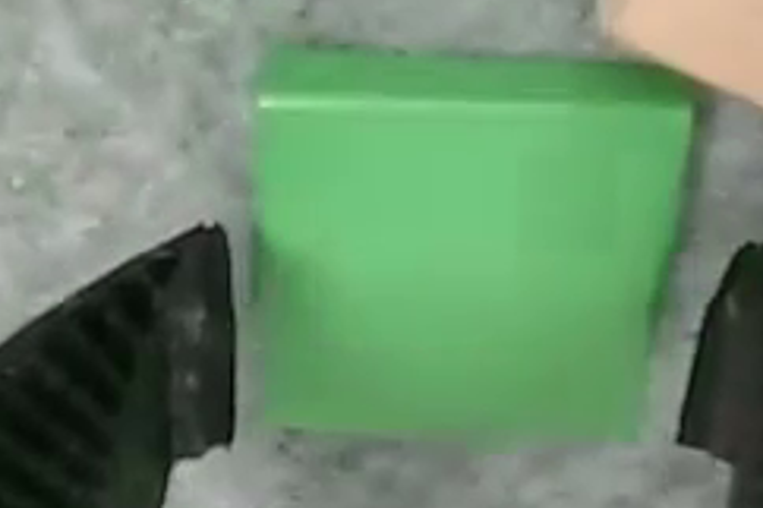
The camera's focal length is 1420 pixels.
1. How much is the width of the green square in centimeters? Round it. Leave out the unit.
4
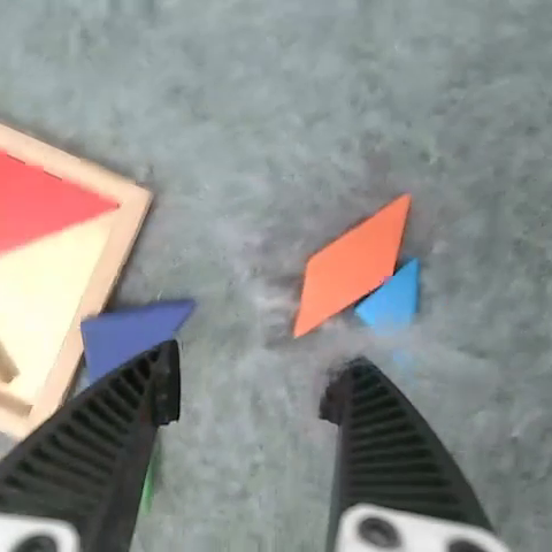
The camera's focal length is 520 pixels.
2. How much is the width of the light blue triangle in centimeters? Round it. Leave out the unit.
2
